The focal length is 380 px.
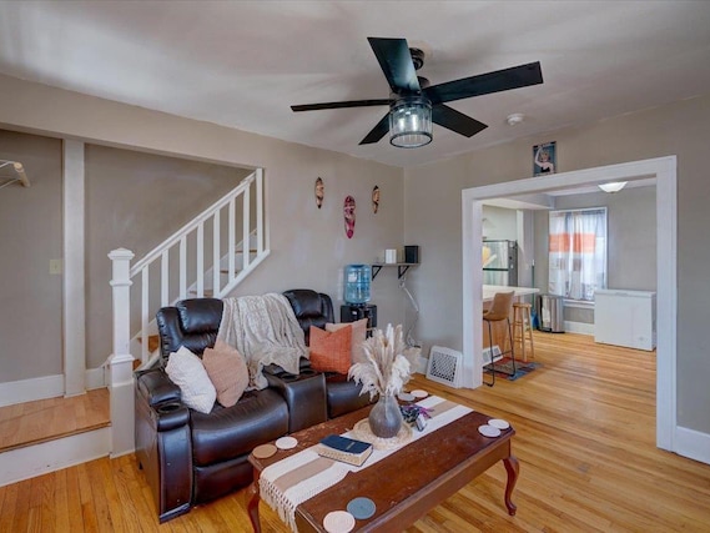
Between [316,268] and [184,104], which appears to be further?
[316,268]

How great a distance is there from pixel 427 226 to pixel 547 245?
11.7ft

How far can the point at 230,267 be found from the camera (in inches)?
131

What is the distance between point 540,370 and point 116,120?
4.89 meters

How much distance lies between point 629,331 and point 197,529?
5931 millimetres

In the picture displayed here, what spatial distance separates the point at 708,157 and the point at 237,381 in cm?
348

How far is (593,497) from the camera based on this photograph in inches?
85.3

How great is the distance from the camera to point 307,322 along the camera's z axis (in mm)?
3385

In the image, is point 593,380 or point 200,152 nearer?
point 200,152

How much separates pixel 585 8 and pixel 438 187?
2.63 metres

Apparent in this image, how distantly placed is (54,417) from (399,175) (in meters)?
4.02

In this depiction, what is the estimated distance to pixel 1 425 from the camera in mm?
2608

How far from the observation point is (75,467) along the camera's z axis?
249cm

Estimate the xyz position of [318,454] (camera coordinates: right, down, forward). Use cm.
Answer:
(-16, 86, 171)

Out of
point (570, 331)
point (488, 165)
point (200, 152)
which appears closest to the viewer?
point (200, 152)

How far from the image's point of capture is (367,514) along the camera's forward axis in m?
1.34

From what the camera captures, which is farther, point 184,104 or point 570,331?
point 570,331

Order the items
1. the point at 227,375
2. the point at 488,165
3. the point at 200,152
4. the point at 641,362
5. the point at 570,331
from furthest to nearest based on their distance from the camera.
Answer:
1. the point at 570,331
2. the point at 641,362
3. the point at 488,165
4. the point at 200,152
5. the point at 227,375

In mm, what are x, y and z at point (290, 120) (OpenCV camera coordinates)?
(-528, -1188, 3062)

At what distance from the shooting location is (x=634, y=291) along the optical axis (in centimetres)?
569

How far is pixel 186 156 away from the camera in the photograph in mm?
3076

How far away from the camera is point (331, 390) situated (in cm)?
274

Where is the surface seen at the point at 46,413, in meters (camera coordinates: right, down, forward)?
(-2.28, 1.09, 2.79)
